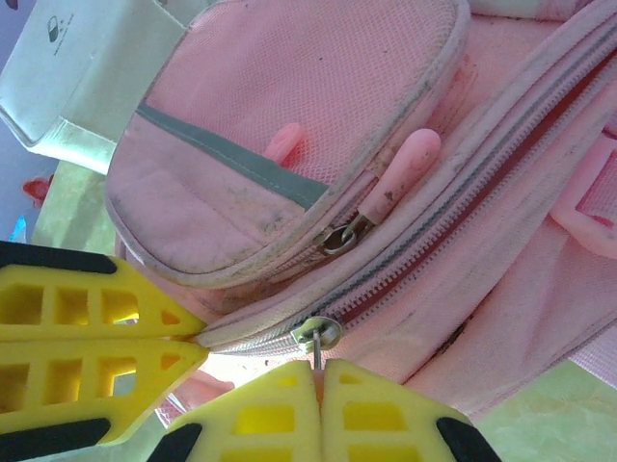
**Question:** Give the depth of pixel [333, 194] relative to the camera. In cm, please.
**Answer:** About 10.3 centimeters.

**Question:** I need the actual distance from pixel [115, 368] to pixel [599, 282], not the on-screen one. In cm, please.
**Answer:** Around 15.6 centimeters, point to point.

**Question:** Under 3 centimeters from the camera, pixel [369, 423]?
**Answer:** No.

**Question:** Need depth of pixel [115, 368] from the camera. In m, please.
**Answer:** Around 0.103 meters.

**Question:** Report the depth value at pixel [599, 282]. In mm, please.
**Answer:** Around 127 millimeters.

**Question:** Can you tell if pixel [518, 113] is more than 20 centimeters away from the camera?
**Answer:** No.

